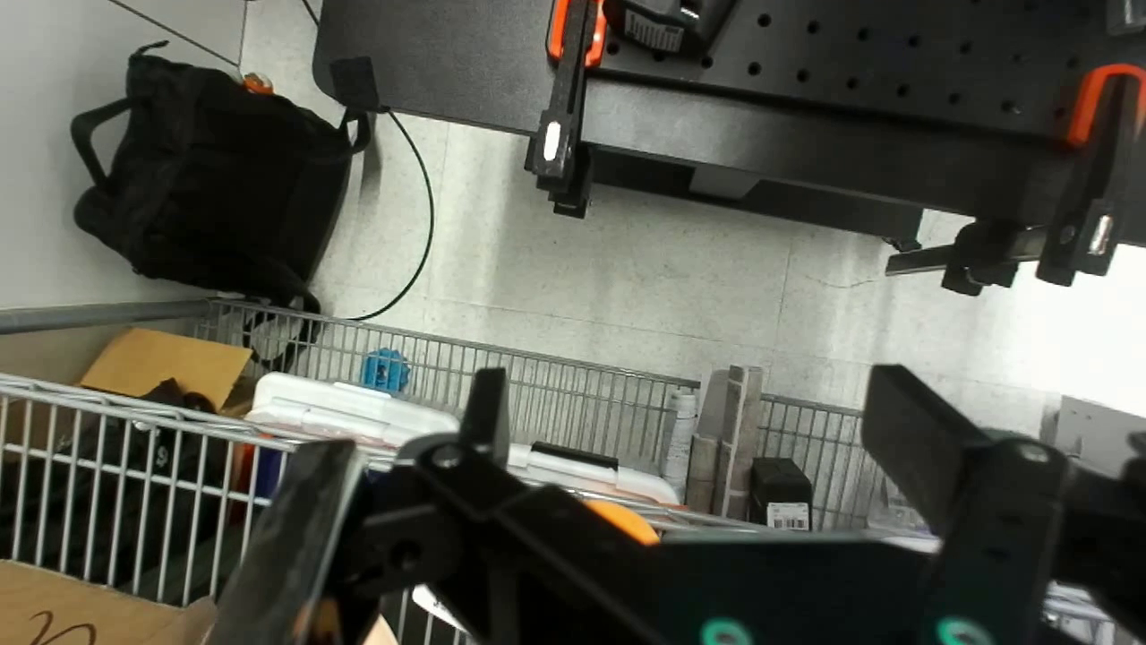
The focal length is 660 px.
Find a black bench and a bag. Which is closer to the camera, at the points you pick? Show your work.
Black bench: at (788, 134), depth ≈ 35.3 cm
Bag: at (225, 179), depth ≈ 86.7 cm
Depths: 35.3 < 86.7
Closer to the camera: black bench
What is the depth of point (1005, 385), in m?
1.055
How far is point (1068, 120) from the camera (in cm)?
32.4
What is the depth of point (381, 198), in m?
1.201
